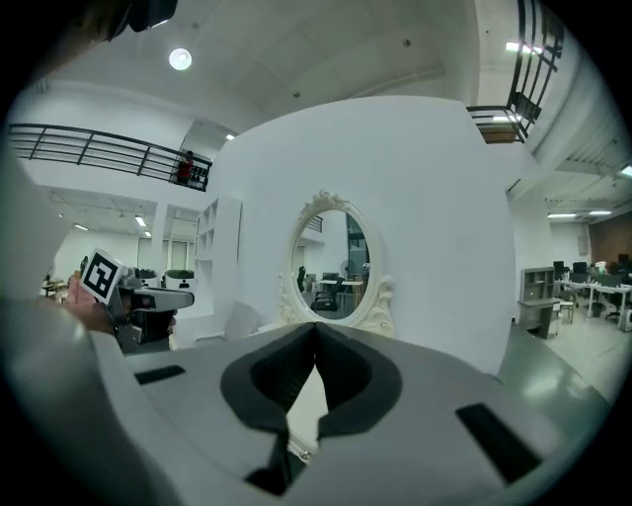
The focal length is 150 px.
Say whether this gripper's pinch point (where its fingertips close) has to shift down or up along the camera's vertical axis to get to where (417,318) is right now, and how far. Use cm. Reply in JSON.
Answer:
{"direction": "down", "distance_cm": 21.3}

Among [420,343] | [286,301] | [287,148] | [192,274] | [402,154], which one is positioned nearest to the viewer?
[420,343]

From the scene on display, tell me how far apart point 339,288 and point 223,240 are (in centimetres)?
119.9

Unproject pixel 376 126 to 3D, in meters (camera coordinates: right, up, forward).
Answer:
(0.333, 0.673, 0.627)

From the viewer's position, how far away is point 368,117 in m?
0.654

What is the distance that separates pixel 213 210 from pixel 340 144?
1.419 m

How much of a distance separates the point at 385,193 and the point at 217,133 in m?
5.136

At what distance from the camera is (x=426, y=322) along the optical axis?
18.37 inches

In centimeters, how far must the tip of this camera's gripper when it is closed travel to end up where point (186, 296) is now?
24.4

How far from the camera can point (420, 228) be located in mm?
513

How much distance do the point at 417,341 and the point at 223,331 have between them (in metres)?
1.515

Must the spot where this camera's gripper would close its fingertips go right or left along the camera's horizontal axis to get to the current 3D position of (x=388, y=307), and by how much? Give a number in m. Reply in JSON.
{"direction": "right", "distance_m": 0.306}

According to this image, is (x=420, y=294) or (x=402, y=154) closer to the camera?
(x=420, y=294)

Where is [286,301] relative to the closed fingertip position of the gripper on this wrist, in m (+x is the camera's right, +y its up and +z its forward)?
(-0.158, -0.247, 0.736)

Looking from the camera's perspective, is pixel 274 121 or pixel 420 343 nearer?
pixel 420 343

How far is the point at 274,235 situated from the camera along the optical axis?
1028 mm

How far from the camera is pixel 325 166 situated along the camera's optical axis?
2.624ft

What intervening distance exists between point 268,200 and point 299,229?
1.604 ft

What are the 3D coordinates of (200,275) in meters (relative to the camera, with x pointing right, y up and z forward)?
(-1.443, -0.308, 1.605)

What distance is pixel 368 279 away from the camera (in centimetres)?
59.9

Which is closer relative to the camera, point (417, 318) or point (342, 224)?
point (417, 318)

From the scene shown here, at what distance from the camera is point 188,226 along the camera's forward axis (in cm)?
375.2

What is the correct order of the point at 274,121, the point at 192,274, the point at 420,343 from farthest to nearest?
the point at 192,274 → the point at 274,121 → the point at 420,343

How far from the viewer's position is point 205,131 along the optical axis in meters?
2.959

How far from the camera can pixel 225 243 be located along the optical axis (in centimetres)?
131.9

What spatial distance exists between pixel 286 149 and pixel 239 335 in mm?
1522

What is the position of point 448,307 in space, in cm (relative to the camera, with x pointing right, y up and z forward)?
(50.4, -21.4, 42.7)
